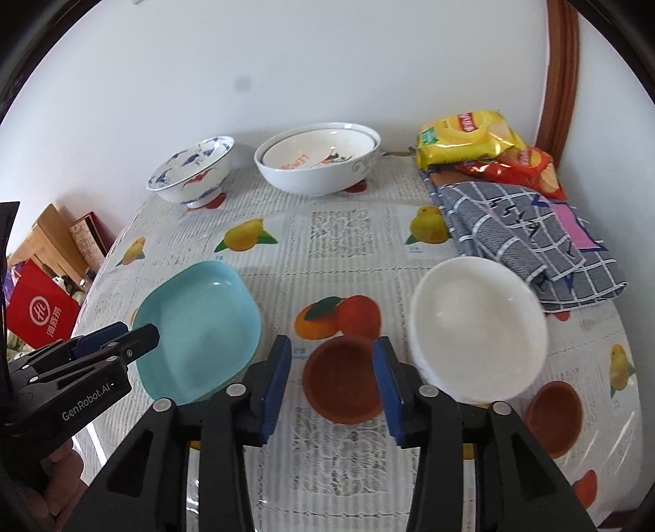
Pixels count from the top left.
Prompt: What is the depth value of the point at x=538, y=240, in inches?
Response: ~9.4in

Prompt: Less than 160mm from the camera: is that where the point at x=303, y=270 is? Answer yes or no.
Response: no

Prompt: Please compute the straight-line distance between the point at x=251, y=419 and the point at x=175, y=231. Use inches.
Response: ~15.9in

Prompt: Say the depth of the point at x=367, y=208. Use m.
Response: ~0.328m

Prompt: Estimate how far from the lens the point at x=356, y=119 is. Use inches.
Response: ~16.4in

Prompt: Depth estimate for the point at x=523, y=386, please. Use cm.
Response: ~12.8cm

